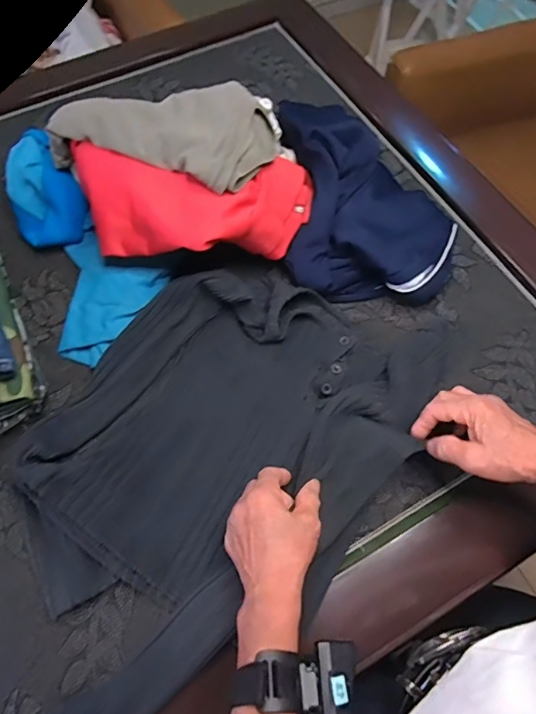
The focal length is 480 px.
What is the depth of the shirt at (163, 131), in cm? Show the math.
Opposite edges: (53, 159), (282, 131)
Physical size: about 26.2 cm
Apparent size = sqrt((282 - 53)^2 + (159 - 131)^2) = 231 px
Distance = focal length * physical size / apparent size = 480 * 26.2 / 231 = 54.4 cm
